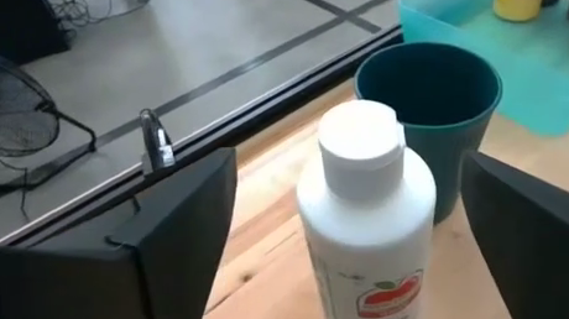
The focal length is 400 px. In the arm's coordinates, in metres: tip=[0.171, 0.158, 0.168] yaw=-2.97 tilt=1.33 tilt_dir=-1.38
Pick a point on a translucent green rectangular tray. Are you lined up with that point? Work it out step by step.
Translucent green rectangular tray: pixel (559, 77)
Spot straight below the gripper: (354, 248)
Error right in the image ≈ 0.156 m
Error up in the image ≈ 0.163 m
Image right, in the arm's axes = (cos(yaw), sin(yaw)) = (cos(-2.97), sin(-2.97)) = (-0.985, -0.171)
Image up, in the arm's axes = (-sin(yaw), cos(yaw)) = (0.171, -0.985)
Move = error right · image right + error up · image up = 0.156 · (-0.985, -0.171) + 0.163 · (0.171, -0.985) = (-0.126, -0.187) m
New position = tip + move = (0.171, 0.158) + (-0.126, -0.187) = (0.045, -0.029) m
Length of the move = √((-0.126)² + (-0.187)²) = 0.225 m
Lined up (within 0.02 m)? 0.225 ≥ 0.02, so no
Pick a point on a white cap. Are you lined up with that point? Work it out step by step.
White cap: pixel (363, 146)
Spot straight below the gripper: (354, 248)
Error right in the image ≈ 0.005 m
Error up in the image ≈ 0.010 m
Image right, in the arm's axes = (cos(yaw), sin(yaw)) = (cos(-2.97), sin(-2.97)) = (-0.985, -0.171)
Image up, in the arm's axes = (-sin(yaw), cos(yaw)) = (0.171, -0.985)
Move = error right · image right + error up · image up = 0.005 · (-0.985, -0.171) + 0.010 · (0.171, -0.985) = (-0.003, -0.011) m
New position = tip + move = (0.171, 0.158) + (-0.003, -0.011) = (0.168, 0.147) m
Length of the move = √((-0.003)² + (-0.011)²) = 0.011 m
Lined up (within 0.02 m)? 0.011 < 0.02, so yes
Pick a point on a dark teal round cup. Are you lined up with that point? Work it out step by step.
Dark teal round cup: pixel (429, 115)
Spot straight below the gripper: (354, 248)
Error right in the image ≈ 0.062 m
Error up in the image ≈ 0.147 m
Image right, in the arm's axes = (cos(yaw), sin(yaw)) = (cos(-2.97), sin(-2.97)) = (-0.985, -0.171)
Image up, in the arm's axes = (-sin(yaw), cos(yaw)) = (0.171, -0.985)
Move = error right · image right + error up · image up = 0.062 · (-0.985, -0.171) + 0.147 · (0.171, -0.985) = (-0.036, -0.155) m
New position = tip + move = (0.171, 0.158) + (-0.036, -0.155) = (0.135, 0.003) m
Length of the move = √((-0.036)² + (-0.155)²) = 0.159 m
Lined up (within 0.02 m)? 0.159 ≥ 0.02, so no
